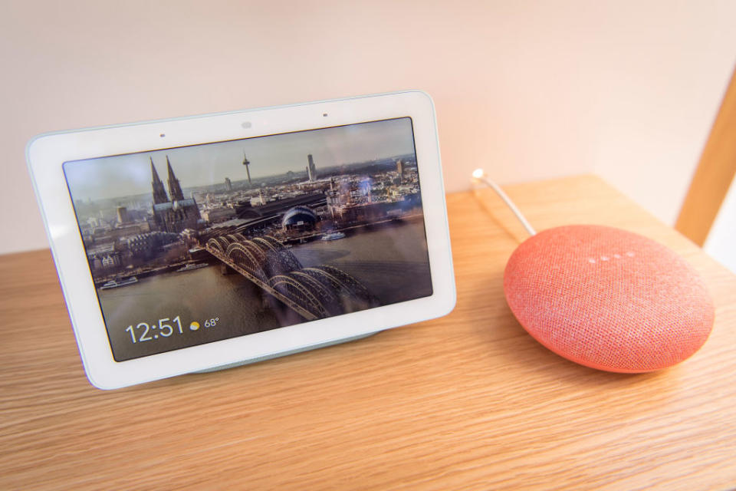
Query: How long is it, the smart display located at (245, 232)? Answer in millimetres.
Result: About 175 millimetres, I think.
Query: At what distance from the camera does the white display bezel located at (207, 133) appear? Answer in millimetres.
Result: Somewhere near 222 millimetres.
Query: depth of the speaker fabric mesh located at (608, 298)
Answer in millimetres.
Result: Estimated at 216 millimetres.
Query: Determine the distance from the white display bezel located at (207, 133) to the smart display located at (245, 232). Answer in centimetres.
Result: Approximately 4.7 centimetres.
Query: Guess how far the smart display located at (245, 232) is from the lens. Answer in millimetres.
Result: Roughly 226 millimetres.
